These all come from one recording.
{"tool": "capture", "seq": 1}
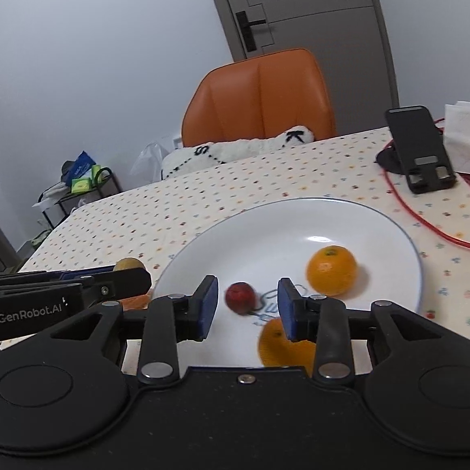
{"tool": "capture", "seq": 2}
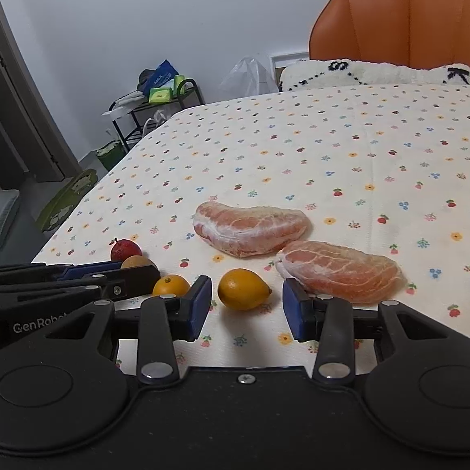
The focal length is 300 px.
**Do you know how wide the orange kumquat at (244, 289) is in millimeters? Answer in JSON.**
{"value_mm": 26}

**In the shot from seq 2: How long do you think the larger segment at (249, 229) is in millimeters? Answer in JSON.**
{"value_mm": 80}

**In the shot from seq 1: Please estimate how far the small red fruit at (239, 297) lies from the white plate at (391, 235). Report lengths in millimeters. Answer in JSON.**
{"value_mm": 127}

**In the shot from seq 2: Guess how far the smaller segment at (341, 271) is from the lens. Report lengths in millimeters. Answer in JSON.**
{"value_mm": 145}

